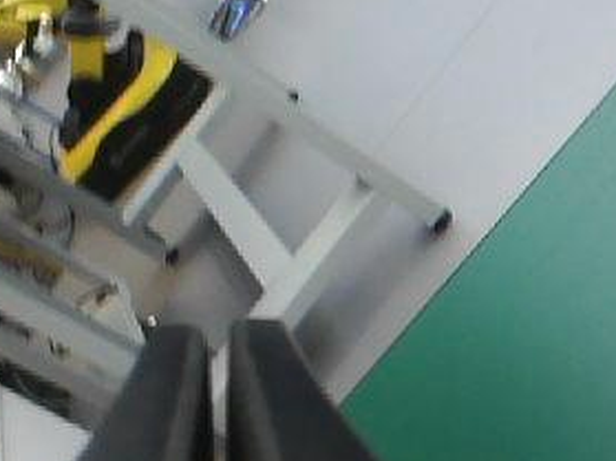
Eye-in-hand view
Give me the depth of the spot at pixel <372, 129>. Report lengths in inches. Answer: Approx. 108.9 inches.
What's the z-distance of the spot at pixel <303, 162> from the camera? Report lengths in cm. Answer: Approx. 295.3 centimetres.
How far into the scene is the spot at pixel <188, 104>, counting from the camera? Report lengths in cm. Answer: Approx. 382.7 centimetres.
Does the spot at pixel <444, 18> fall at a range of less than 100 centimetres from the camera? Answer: No.
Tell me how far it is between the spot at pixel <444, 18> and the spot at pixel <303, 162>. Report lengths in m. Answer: Approx. 0.534 metres.
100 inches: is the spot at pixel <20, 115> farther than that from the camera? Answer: Yes.
